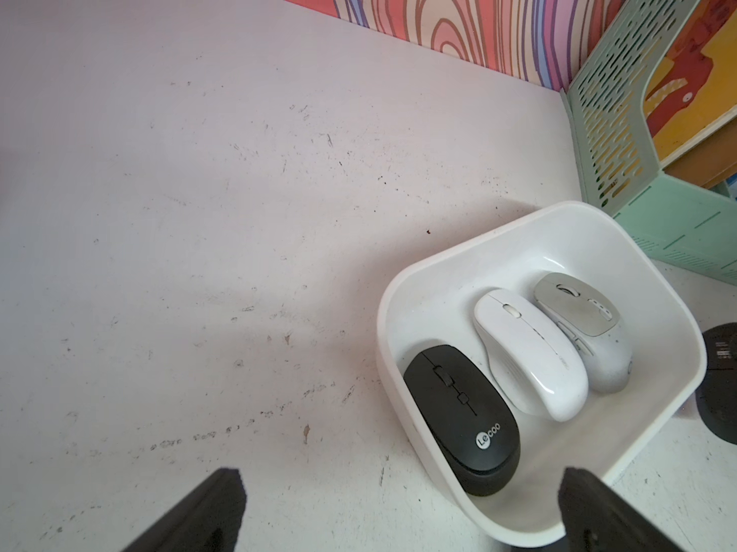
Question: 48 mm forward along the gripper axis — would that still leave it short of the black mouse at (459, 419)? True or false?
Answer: true

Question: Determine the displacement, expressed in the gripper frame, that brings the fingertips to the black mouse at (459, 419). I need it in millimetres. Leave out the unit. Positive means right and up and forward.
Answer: [39, -78, 101]

